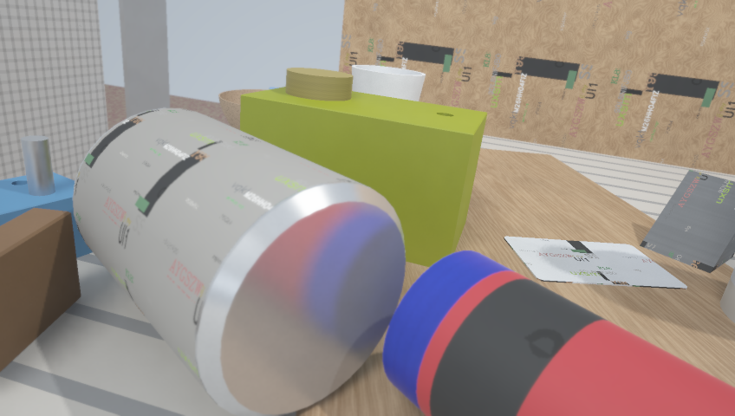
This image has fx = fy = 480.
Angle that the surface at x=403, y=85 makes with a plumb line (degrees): 6
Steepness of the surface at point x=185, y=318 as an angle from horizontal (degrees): 80
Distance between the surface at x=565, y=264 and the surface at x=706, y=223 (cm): 10.6
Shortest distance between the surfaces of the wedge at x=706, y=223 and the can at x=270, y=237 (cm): 21.8
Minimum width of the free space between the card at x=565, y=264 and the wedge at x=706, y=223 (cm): 0.7
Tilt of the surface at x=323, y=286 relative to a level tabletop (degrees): 90
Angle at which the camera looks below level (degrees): 21
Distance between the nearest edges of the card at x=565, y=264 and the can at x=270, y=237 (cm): 11.4
